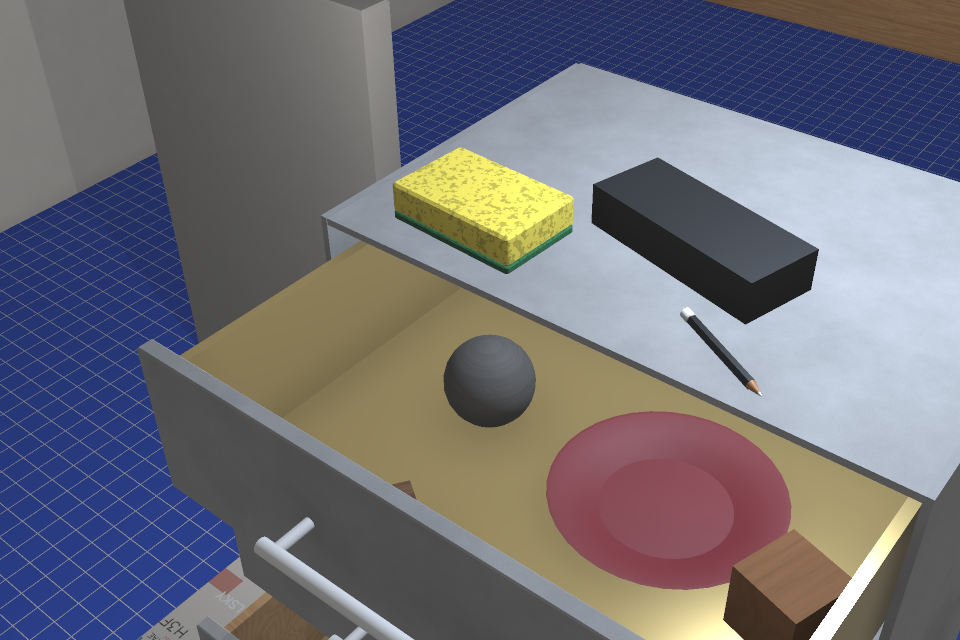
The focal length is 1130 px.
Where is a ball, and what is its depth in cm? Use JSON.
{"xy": [489, 381], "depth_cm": 78.1}
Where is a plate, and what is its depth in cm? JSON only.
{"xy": [666, 499], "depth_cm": 76.0}
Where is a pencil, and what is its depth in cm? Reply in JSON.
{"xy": [720, 350], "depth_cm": 67.4}
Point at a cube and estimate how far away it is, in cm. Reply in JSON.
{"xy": [783, 590], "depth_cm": 64.1}
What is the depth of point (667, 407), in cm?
83.8
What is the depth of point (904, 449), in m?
0.614
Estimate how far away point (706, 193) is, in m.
0.767
